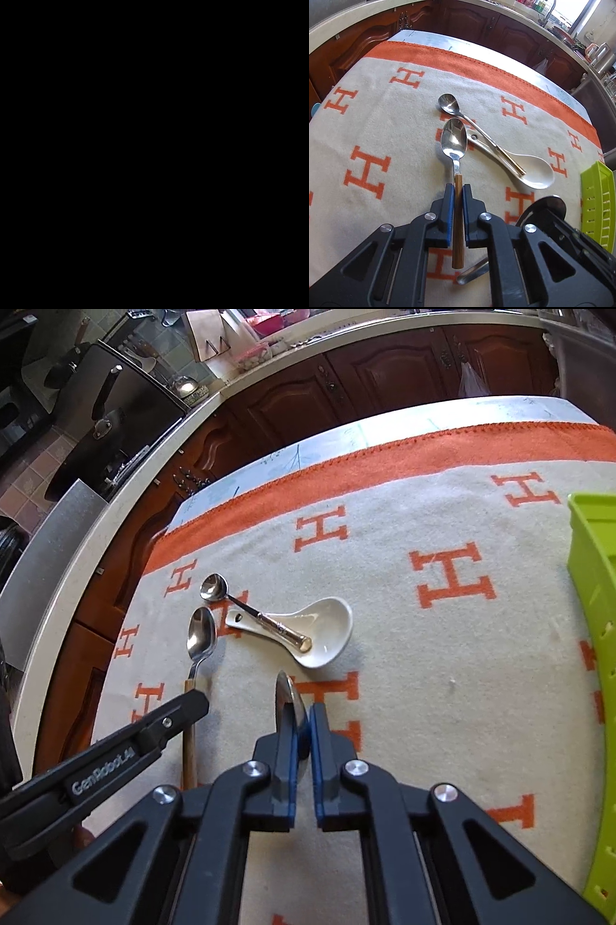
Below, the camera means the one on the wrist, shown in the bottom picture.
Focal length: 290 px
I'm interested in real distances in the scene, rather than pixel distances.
point (390, 641) → point (487, 618) length ... 0.057 metres
distance to point (327, 408) minus distance to point (438, 669) ... 0.601 metres
point (390, 641) observed depth ... 0.156 metres
farther object (point (471, 595) | point (375, 412)) ... point (375, 412)
lens-to-point (487, 618) distance ... 0.135 metres
point (400, 658) z-depth ... 0.148 metres
